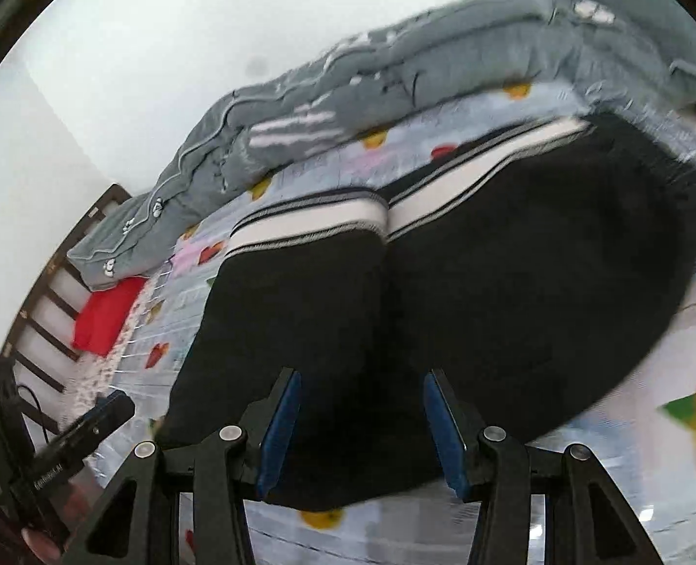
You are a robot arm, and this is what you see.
Relative to the camera, the red pillow at 108,314 sits at a depth of 700 millimeters.
The estimated depth of the pants at 503,284 from the camera is 165 millimeters.
The actual distance between the pants at 503,284 and the red pillow at 108,314 is close to 987 millimeters.
As for pixel 175,142 and pixel 268,127, the farther away is pixel 175,142.
For pixel 146,317 versus pixel 483,457, closer to the camera is pixel 483,457.
